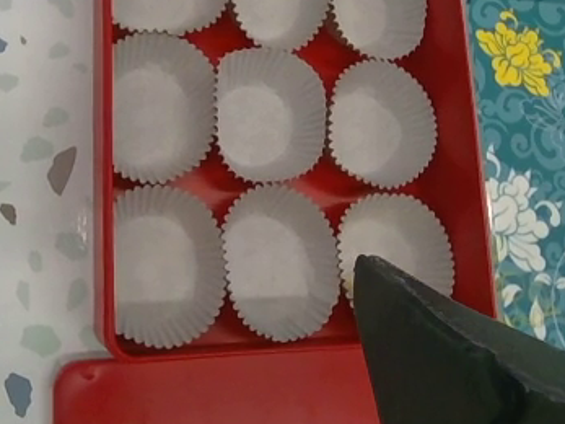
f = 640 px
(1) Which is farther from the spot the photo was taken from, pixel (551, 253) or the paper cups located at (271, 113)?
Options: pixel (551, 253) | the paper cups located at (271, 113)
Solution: pixel (551, 253)
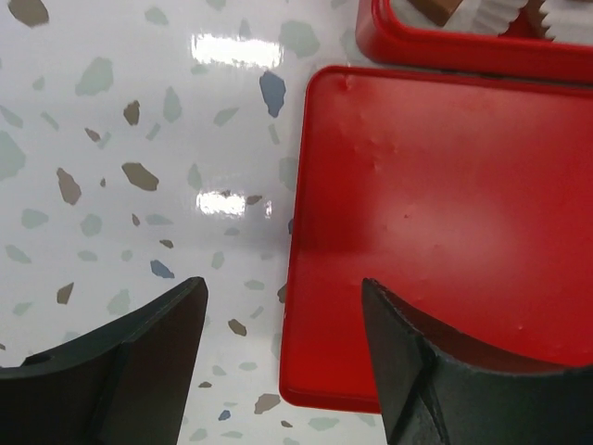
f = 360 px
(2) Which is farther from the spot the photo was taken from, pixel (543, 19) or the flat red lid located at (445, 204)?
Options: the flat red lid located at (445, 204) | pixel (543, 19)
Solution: the flat red lid located at (445, 204)
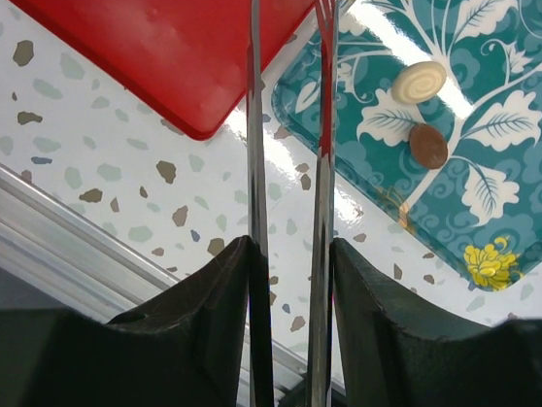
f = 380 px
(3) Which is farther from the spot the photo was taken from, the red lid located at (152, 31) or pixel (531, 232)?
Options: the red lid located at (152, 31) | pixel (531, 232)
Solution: pixel (531, 232)
